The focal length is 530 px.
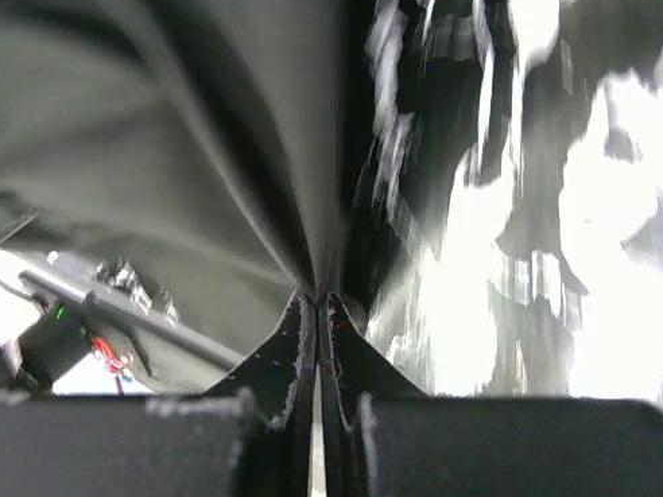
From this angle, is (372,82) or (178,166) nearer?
(372,82)

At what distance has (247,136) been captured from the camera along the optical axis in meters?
0.220

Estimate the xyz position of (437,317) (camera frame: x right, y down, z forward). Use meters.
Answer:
(0.049, 0.032, 0.248)

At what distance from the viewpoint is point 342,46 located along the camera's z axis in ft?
0.608

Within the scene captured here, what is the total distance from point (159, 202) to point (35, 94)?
0.263ft

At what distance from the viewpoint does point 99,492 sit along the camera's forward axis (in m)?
0.031

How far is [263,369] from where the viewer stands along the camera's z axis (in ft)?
0.299

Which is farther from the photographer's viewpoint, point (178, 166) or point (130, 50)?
point (178, 166)

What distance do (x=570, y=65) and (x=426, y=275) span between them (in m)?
0.110

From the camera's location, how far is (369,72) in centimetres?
19.0

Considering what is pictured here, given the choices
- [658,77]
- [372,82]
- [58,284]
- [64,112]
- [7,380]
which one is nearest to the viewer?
[658,77]

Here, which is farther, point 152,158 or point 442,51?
point 152,158

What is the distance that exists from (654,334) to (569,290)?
3.2 centimetres

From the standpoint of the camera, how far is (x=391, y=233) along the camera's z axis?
0.762 feet

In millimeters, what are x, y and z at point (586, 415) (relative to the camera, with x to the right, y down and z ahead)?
(16, 11, 34)

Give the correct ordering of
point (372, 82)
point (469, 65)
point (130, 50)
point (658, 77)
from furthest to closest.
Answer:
point (130, 50) > point (372, 82) > point (469, 65) > point (658, 77)

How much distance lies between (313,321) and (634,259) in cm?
12.0

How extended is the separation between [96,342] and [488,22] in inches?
21.36

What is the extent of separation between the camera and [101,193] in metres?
0.278

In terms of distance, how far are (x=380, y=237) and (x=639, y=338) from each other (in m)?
0.107

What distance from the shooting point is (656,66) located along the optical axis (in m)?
0.139

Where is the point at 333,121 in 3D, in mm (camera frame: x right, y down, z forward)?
(1, -47, 194)

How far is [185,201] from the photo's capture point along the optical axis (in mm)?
275
